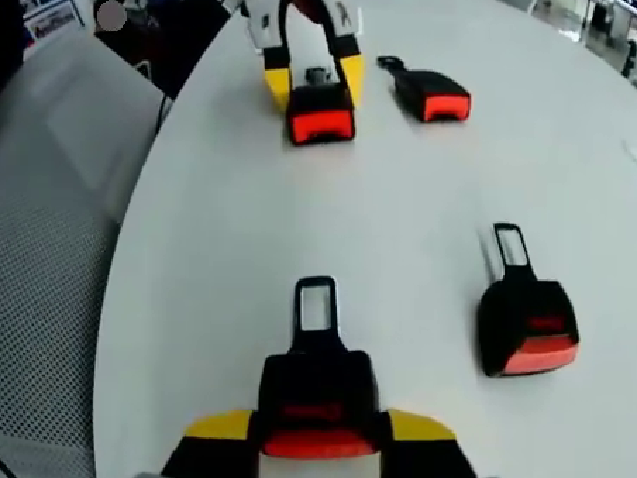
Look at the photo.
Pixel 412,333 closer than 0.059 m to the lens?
no
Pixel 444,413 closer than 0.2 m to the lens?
yes
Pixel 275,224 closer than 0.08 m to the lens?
no
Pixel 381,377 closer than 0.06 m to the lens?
no
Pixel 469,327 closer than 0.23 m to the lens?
yes
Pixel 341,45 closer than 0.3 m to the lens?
yes
